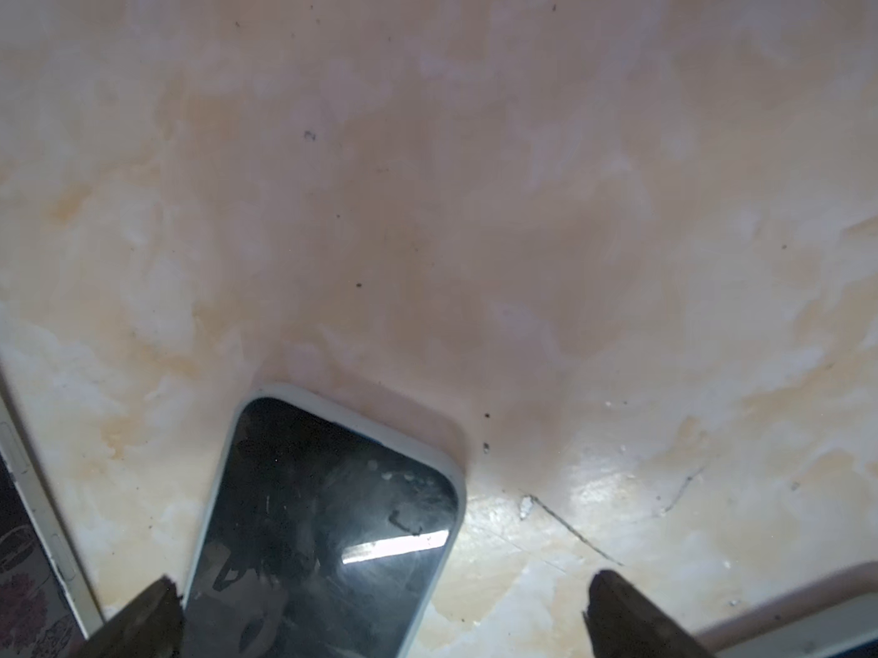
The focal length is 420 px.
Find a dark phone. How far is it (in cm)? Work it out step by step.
Position in the image: (335, 517)
Edge pixels: (195, 567), (411, 628)
Size in pixels = sqrt((411 - 195)^2 + (628 - 567)^2) = 224 px
Physical size ≈ 7.3 cm
Distance from the camera = focal length * physical size / size in pixels = 420 * 7.3 / 224 = 13.7 cm
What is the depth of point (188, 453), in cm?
14.5
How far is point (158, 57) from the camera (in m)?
0.124
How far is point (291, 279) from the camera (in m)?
0.129
